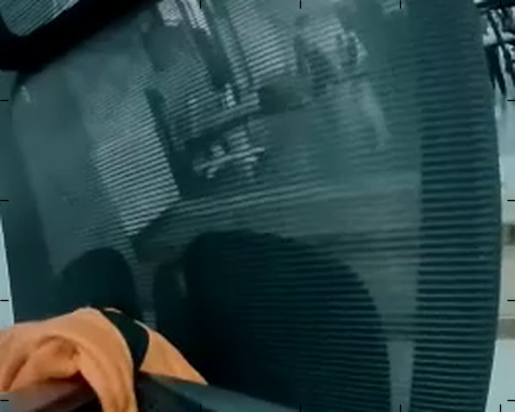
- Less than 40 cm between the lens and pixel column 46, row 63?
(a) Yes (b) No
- a
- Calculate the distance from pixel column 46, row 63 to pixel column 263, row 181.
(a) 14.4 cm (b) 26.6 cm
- b
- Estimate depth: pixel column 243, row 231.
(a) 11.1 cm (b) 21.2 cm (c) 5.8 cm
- b
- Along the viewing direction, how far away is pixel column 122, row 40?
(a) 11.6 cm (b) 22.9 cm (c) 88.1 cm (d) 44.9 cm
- b
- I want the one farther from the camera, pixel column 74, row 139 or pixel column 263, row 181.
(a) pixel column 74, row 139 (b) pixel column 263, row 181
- a
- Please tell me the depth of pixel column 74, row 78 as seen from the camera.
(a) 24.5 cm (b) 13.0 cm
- a
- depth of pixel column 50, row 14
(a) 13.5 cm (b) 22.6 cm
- b
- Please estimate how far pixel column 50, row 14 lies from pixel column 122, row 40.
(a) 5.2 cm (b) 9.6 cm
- b
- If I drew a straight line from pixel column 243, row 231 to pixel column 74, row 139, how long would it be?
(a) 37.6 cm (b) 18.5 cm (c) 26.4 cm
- b
